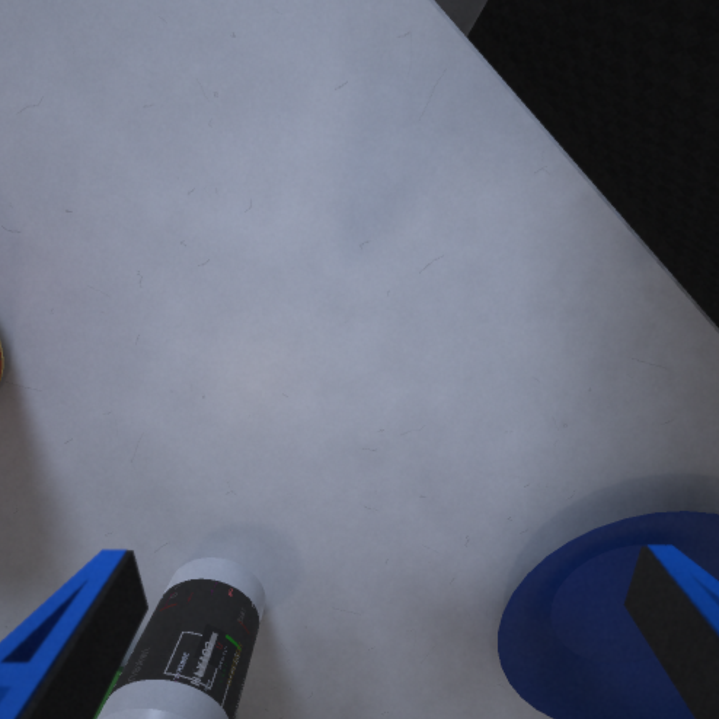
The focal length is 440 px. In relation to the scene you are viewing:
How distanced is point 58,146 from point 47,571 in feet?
0.740

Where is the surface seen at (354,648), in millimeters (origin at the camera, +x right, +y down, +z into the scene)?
(-3, 174, 264)

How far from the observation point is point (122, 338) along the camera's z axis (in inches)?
8.02

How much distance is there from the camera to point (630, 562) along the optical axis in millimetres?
233

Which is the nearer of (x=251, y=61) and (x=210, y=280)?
(x=251, y=61)

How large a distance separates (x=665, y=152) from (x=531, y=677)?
613 millimetres

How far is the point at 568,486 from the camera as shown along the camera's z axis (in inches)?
8.81

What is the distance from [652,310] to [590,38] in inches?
18.88

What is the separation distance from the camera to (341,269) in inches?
7.53

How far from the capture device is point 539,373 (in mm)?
204

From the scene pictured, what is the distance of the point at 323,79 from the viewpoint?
168mm

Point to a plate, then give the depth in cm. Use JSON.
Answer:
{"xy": [590, 628], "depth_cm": 24.9}

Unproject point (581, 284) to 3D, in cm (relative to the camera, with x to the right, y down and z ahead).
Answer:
(9.5, -3.2, 19.1)

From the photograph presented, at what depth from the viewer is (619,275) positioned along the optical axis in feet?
0.620

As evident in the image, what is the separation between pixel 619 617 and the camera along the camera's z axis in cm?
24.6

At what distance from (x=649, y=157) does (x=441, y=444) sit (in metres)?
0.605

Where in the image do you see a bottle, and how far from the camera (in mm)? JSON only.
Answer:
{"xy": [182, 676], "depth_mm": 183}

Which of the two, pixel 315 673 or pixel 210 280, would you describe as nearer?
pixel 210 280

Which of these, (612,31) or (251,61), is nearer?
(251,61)
